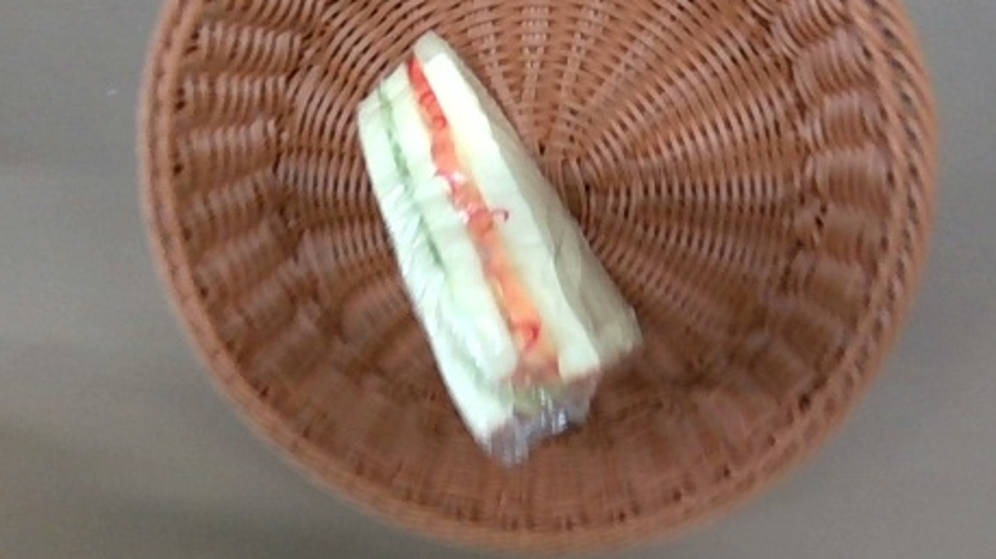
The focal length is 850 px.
In image terms, the vertical direction the basket at column 679, row 18 must move to reach the sandwich at column 525, row 318 is down.
In the photo, the basket at column 679, row 18 appears, relative to the sandwich at column 525, row 318, more to the right.
